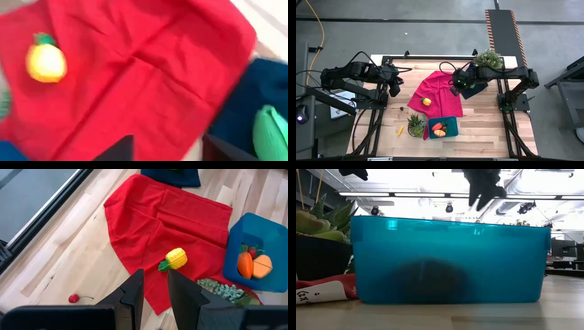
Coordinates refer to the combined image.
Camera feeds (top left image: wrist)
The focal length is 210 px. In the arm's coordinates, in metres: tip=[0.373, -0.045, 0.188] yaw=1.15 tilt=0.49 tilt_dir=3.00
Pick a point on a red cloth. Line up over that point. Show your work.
Red cloth: pixel (134, 76)
Going straight down, the gripper lands at: (178, 134)
Error right in the picture ~ -0.062 m
Error up in the picture ~ 0.086 m
Picture right, in the arm's axes = (cos(yaw), sin(yaw)) = (cos(1.15), sin(1.15)) = (0.408, 0.913)
Picture up, in the arm's axes = (-sin(yaw), cos(yaw)) = (-0.913, 0.408)
Move = error right * picture right + error up * picture up = -0.062 * (0.408, 0.913) + 0.086 * (-0.913, 0.408) = (-0.104, -0.022) m
New position = tip + move = (0.373, -0.045) + (-0.104, -0.022) = (0.269, -0.067) m
Length of the move = sqrt((-0.104)**2 + (-0.022)**2) = 0.106 m
Lined up to begin with (within 0.02 m)? 0.106 >= 0.02, so no
